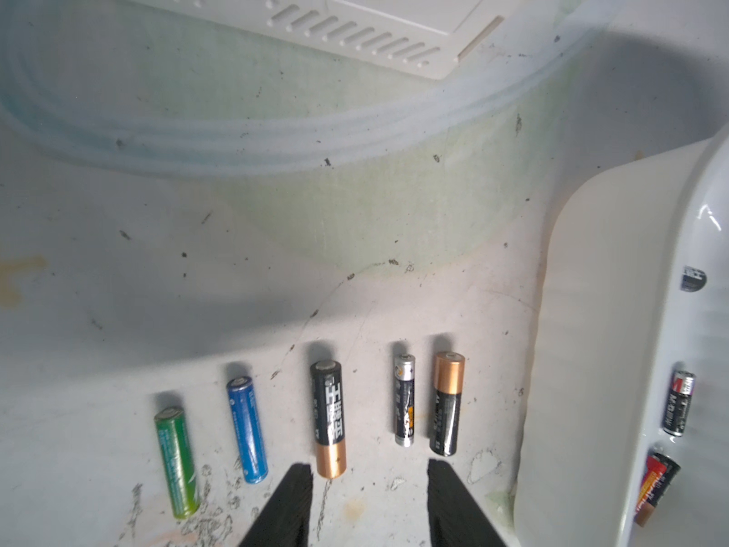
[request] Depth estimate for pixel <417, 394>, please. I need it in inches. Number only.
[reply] 6.1
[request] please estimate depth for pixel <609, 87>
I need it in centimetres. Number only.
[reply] 16.0
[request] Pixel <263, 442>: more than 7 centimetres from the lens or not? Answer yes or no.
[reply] yes
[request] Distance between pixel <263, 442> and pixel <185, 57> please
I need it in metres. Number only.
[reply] 0.147
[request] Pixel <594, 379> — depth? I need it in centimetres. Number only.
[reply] 12.5
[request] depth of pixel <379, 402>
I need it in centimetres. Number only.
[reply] 15.1
